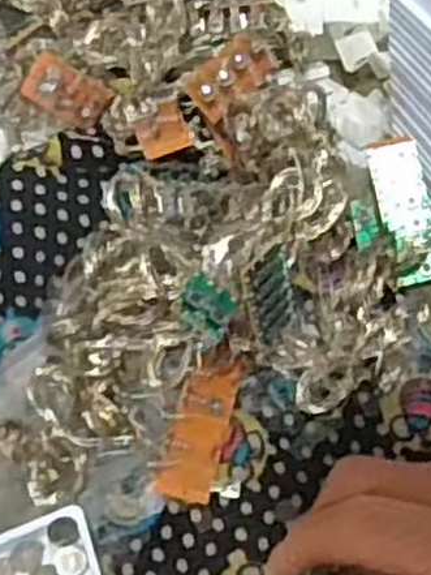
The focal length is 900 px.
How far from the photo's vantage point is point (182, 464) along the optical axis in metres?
0.363

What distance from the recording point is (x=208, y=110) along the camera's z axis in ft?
1.302

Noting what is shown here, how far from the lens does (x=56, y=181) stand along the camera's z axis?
0.414 metres

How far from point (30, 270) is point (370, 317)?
0.148m

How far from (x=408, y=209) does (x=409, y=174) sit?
15 millimetres

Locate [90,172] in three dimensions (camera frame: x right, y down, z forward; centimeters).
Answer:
(-5.6, -5.2, 41.2)

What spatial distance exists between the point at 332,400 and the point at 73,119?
169 millimetres

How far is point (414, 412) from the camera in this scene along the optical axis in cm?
36.3

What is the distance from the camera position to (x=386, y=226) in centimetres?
38.2

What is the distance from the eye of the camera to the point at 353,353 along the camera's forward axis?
14.54 inches

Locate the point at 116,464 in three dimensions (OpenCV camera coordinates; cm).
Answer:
(-3.9, 7.1, 37.5)

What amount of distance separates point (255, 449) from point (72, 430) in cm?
7.6

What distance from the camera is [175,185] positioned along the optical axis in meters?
0.370

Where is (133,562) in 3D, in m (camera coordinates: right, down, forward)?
(-0.031, 0.105, 0.356)

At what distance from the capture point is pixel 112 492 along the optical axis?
0.371 metres

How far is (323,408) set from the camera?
14.58 inches

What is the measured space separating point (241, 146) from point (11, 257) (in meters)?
0.111

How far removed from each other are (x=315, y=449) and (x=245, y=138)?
0.140 meters
